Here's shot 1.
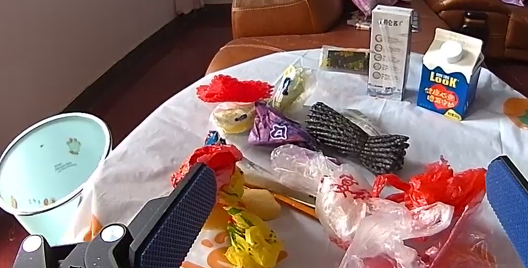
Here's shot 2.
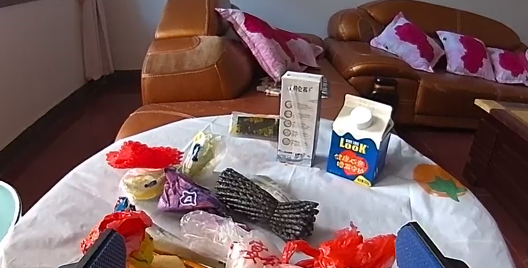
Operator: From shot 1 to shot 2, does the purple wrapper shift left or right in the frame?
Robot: left
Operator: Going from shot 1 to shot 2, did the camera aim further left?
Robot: no
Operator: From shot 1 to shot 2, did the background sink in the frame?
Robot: yes
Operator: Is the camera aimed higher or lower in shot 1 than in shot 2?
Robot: lower
